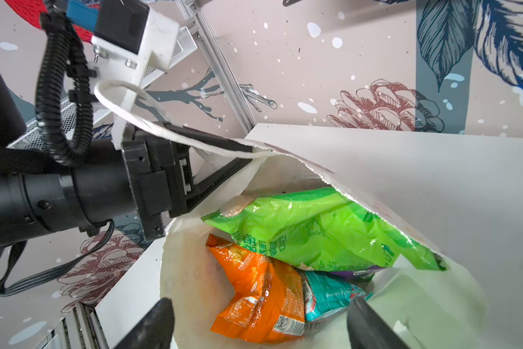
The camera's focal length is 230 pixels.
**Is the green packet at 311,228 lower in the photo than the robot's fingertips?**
No

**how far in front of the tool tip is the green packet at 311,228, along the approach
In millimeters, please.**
135 millimeters

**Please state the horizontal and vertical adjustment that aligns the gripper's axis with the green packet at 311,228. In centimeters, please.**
Right 5 centimeters and down 7 centimeters

